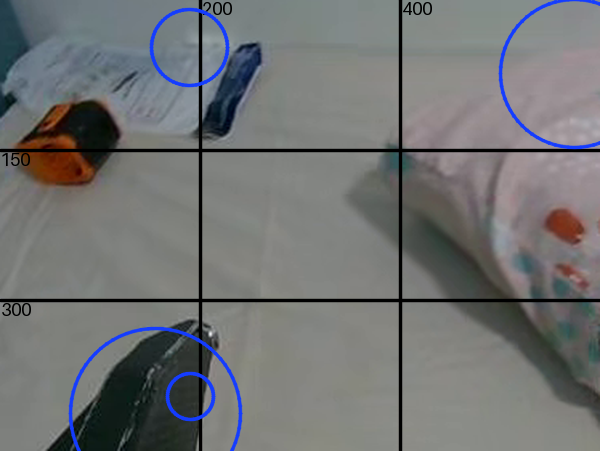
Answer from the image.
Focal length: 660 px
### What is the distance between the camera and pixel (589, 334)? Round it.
39 cm

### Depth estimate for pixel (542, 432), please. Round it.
41 cm

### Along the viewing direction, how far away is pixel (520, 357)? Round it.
46 cm

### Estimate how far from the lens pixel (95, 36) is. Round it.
91 cm

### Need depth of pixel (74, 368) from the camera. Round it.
52 cm

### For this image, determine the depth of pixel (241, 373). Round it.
50 cm

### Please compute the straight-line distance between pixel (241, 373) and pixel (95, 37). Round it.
59 cm

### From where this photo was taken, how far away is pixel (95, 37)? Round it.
91 cm

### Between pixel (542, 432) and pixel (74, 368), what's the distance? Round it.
36 cm

